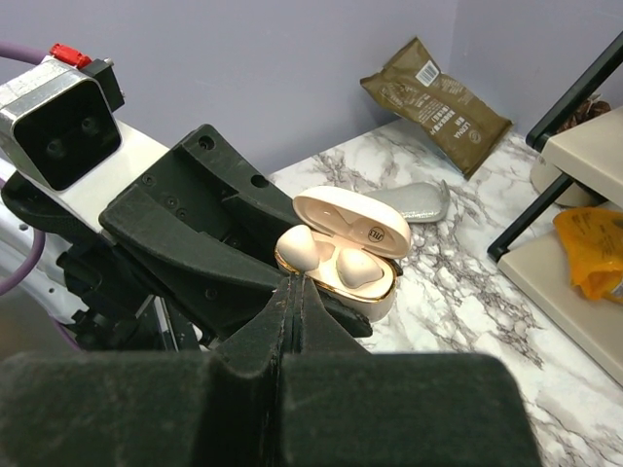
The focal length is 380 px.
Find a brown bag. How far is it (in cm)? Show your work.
Pixel: (438, 92)
Edges: (387, 61), (490, 153)
Span in the image = √((490 - 387)² + (153 - 61)²) = 138 px
Real span ≈ 27.6 cm
Depth = focal length · real span / span in the image = 380 · 27.6 / 138 = 76.0 cm
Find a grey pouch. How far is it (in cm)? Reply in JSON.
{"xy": [414, 199], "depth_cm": 65.8}
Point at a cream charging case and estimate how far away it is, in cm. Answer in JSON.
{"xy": [382, 292], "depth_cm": 14.8}
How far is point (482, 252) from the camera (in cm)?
59.3
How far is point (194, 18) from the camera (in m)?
0.572
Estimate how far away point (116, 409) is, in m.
0.031
